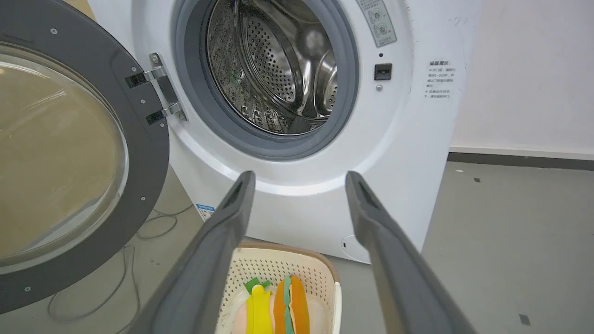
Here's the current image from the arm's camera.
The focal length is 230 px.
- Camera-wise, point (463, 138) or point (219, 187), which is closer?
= point (219, 187)
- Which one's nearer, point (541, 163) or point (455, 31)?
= point (455, 31)
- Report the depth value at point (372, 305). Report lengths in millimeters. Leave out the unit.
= 512
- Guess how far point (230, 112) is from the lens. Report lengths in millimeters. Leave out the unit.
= 534
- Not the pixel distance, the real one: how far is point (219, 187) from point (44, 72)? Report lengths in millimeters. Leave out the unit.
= 378
